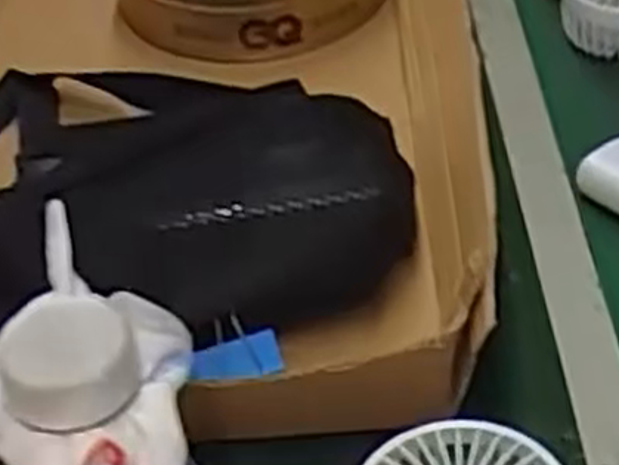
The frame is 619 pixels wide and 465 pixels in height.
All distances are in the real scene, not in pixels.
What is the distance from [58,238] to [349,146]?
0.638 feet

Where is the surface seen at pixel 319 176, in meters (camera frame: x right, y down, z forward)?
(0.005, -0.027, 0.546)

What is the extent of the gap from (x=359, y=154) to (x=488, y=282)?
0.106 meters

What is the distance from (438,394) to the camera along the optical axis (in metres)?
0.472

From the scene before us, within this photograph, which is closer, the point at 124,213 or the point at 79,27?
the point at 124,213

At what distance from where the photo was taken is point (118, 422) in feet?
1.168

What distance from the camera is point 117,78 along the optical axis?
664mm

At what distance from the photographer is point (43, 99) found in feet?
2.245

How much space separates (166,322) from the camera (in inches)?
15.04

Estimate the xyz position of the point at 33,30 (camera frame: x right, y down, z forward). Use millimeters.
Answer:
(-186, -136, 764)

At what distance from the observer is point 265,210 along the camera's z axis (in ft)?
1.759

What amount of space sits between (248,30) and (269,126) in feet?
0.413

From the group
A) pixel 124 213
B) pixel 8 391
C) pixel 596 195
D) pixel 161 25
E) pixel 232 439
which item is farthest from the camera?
pixel 161 25

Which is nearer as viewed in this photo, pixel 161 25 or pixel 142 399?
pixel 142 399

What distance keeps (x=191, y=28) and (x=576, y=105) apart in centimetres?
41.6

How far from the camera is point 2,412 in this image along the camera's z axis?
1.152 feet

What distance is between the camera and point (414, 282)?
56.6cm

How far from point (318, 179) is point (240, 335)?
0.289ft

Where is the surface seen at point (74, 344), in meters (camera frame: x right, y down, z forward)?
(-0.074, 0.035, 0.347)

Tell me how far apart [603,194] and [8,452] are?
38.7 cm

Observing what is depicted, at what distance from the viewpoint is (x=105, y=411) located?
0.351 m

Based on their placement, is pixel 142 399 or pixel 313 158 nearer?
pixel 142 399

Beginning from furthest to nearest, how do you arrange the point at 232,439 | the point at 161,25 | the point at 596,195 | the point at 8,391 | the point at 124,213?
the point at 161,25
the point at 596,195
the point at 124,213
the point at 232,439
the point at 8,391
